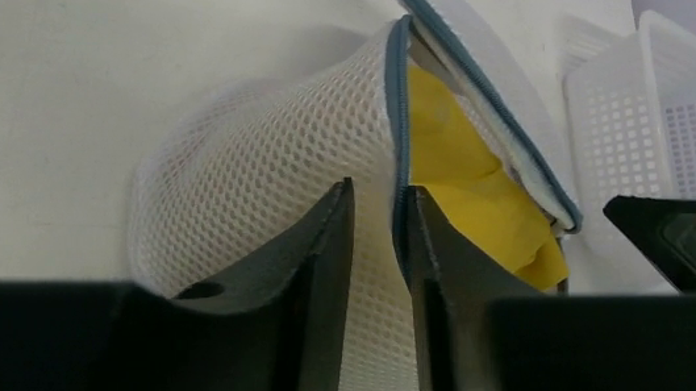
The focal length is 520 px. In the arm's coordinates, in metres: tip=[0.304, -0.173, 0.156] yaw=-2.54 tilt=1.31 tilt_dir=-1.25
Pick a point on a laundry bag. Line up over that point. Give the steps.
Laundry bag: pixel (242, 167)
Spot straight below the gripper: (380, 193)
Gap right in the picture ≈ -0.016 m
Gap up in the picture ≈ 0.014 m
Picture right, in the arm's axes = (cos(yaw), sin(yaw)) = (cos(-2.54), sin(-2.54)) = (-0.824, -0.566)
Picture up, in the arm's axes = (-sin(yaw), cos(yaw)) = (0.566, -0.824)
Move = gap right × picture right + gap up × picture up = -0.016 × (-0.824, -0.566) + 0.014 × (0.566, -0.824) = (0.021, -0.002) m
New position = tip + move = (0.304, -0.173) + (0.021, -0.002) = (0.325, -0.175) m
Distance to move = √(0.021² + (-0.002)²) = 0.021 m
Lined up to begin with (within 0.02 m)? 0.021 ≥ 0.02, so no
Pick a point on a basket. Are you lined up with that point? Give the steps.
Basket: pixel (653, 103)
Spot straight below the gripper: (380, 193)
Gap right in the picture ≈ 0.351 m
Gap up in the picture ≈ 0.135 m
Picture right, in the arm's axes = (cos(yaw), sin(yaw)) = (cos(-2.54), sin(-2.54)) = (-0.824, -0.566)
Picture up, in the arm's axes = (-sin(yaw), cos(yaw)) = (0.566, -0.824)
Move = gap right × picture right + gap up × picture up = 0.351 × (-0.824, -0.566) + 0.135 × (0.566, -0.824) = (-0.213, -0.310) m
New position = tip + move = (0.304, -0.173) + (-0.213, -0.310) = (0.091, -0.483) m
Distance to move = √((-0.213)² + (-0.310)²) = 0.376 m
Lined up (within 0.02 m)? 0.376 ≥ 0.02, so no
